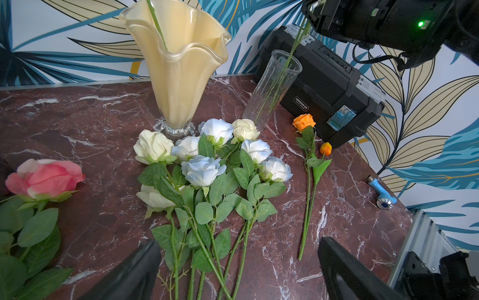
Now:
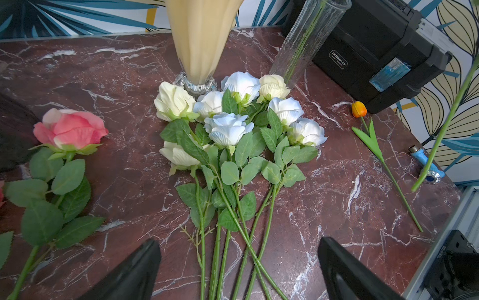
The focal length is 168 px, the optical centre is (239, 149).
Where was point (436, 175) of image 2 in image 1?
[389, 202]
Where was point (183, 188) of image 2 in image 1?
[158, 230]
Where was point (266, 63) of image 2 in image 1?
[240, 106]
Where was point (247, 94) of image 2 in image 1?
[221, 138]
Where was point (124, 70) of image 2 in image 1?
[106, 116]
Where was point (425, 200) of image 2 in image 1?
[383, 225]
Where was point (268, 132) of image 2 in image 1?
[240, 171]
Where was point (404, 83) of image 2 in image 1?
[353, 125]
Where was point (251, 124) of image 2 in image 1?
[223, 167]
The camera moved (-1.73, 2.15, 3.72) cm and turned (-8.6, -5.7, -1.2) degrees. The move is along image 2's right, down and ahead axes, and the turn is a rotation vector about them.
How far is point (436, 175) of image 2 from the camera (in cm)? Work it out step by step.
In image 1: (389, 202)
Lens distortion: small
Corrected for the turn = (389, 202) rotated by (8.6, 5.7, 1.2) degrees = (414, 183)
Shift in x = 414 - 436 = -22 px
Pixels from centre = 414 - 239 = 175 px
Depth = (focal length * move right - pixels from centre * move ahead) / shift = (168 * (-1.73) - 175 * 3.72) / (-22) = (-290.64 - 651) / (-22) = -941.64 / (-22) = 42.8 cm
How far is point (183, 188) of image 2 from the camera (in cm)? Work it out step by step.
In image 1: (158, 230)
Lens distortion: small, but non-square pixels can throw off triangulation
Depth by eye ≈ 28.4 cm
